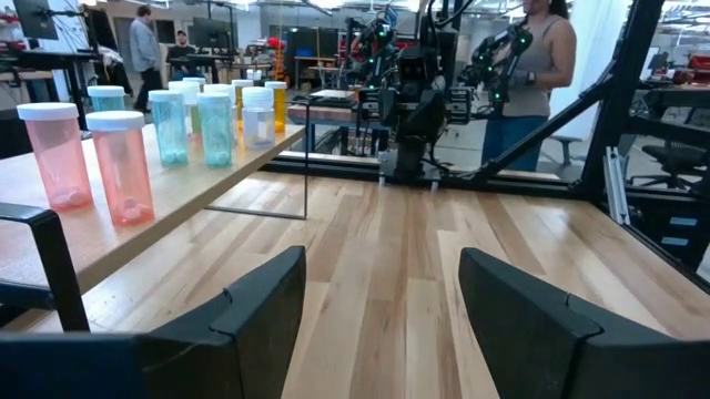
Input: Between the white ribbed cap at (97, 90) and the pink bottle at (48, 116), what's closest to the camera?
[a] the white ribbed cap
[b] the pink bottle
Output: b
Input: Guess the length of the pink bottle at (48, 116).
[a] 14 cm
[b] 30 cm
[c] 6 cm
[d] 3 cm
Output: c
